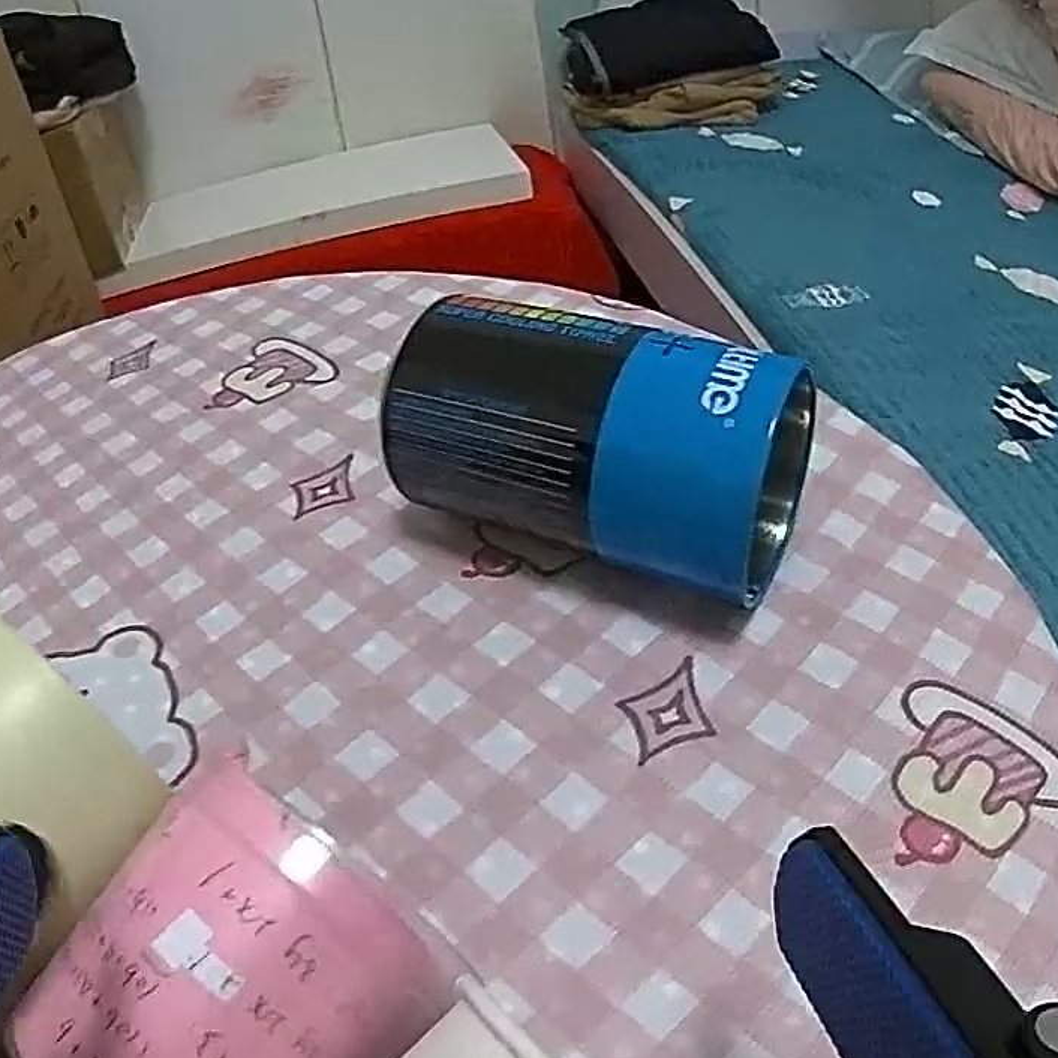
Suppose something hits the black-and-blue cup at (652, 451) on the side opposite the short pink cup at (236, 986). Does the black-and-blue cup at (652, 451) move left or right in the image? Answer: left
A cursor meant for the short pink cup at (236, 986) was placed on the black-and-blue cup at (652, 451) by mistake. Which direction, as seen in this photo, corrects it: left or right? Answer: left
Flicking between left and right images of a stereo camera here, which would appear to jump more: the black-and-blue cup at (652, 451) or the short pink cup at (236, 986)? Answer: the short pink cup
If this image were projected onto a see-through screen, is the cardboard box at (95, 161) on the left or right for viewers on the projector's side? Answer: left
